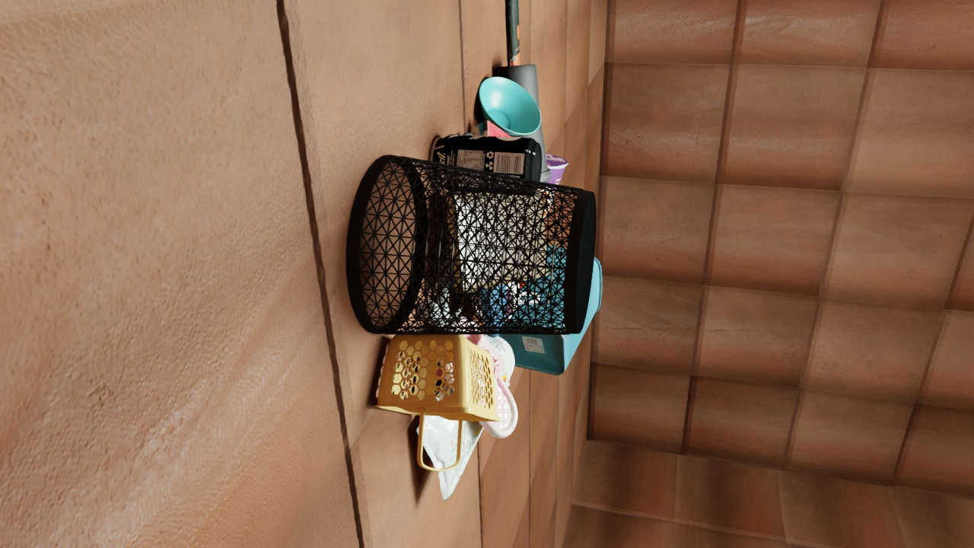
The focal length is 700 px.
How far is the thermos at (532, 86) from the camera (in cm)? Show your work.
Opposite edges: (527, 64), (542, 181)
True size across the line of sight ≈ 21.8 cm
Apparent size = sqrt((542 - 527)^2 + (181 - 64)^2) = 118 px
Depth = focal length * true size / apparent size = 700 * 21.8 / 118 = 129.3 cm
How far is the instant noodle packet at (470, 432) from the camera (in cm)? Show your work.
Opposite edges: (500, 337), (443, 499)
True size across the line of sight ≈ 27.4 cm
Apparent size = sqrt((500 - 443)^2 + (499 - 337)^2) = 172 px
Depth = focal length * true size / apparent size = 700 * 27.4 / 172 = 111.5 cm
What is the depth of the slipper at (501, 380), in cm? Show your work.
Opposite edges: (487, 334), (501, 439)
True size across the line of sight ≈ 16.2 cm
Apparent size = sqrt((501 - 487)^2 + (439 - 334)^2) = 106 px
Depth = focal length * true size / apparent size = 700 * 16.2 / 106 = 107.0 cm
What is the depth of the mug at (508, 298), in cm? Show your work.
Opposite edges: (479, 311), (538, 295)
True size across the line of sight ≈ 10.7 cm
Apparent size = sqrt((538 - 479)^2 + (311 - 295)^2) = 61 px
Depth = focal length * true size / apparent size = 700 * 10.7 / 61 = 122.8 cm
